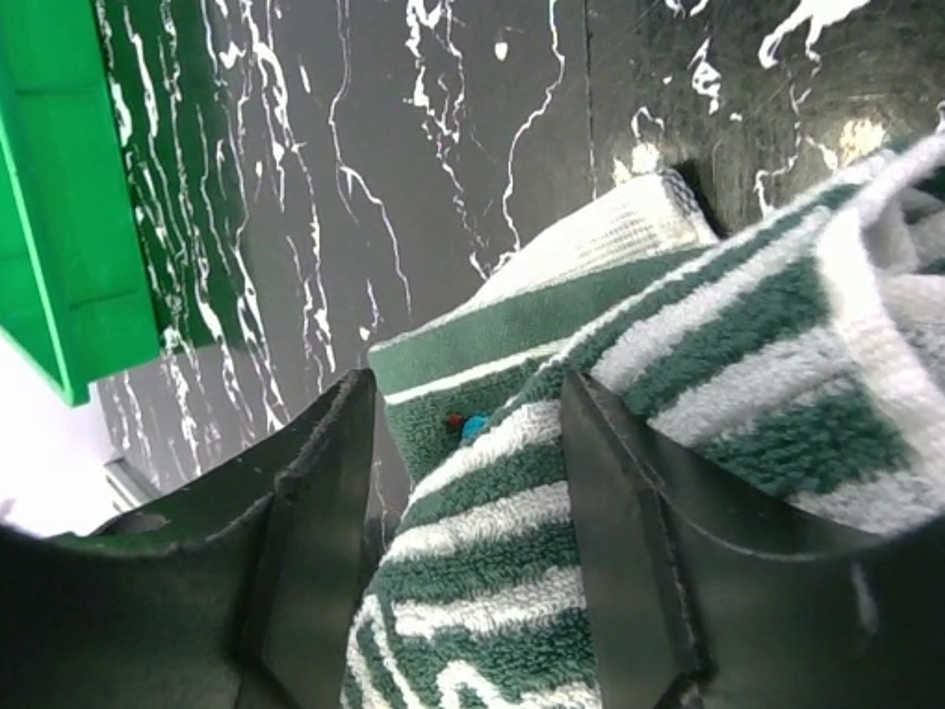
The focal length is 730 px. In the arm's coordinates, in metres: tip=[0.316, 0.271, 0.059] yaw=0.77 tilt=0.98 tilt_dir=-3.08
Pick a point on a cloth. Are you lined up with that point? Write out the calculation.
Cloth: at (858, 353)
Spot straight below the gripper: (620, 332)
Error right in the picture ≈ 0.070 m
Error up in the picture ≈ 0.027 m, after correcting for the viewing angle (in raw pixels, the point is below the landing spot)
Picture right, in the arm's axes = (cos(yaw), sin(yaw)) = (cos(0.77), sin(0.77)) = (0.718, 0.696)
Picture up, in the arm's axes = (-sin(yaw), cos(yaw)) = (-0.696, 0.718)
Move = error right * picture right + error up * picture up = 0.070 * (0.718, 0.696) + 0.027 * (-0.696, 0.718) = (0.031, 0.068) m
New position = tip + move = (0.316, 0.271) + (0.031, 0.068) = (0.347, 0.339) m
Distance to move = sqrt(0.031^2 + 0.068^2) = 0.075 m
Lined up (within 0.02 m)? 0.075 >= 0.02, so no
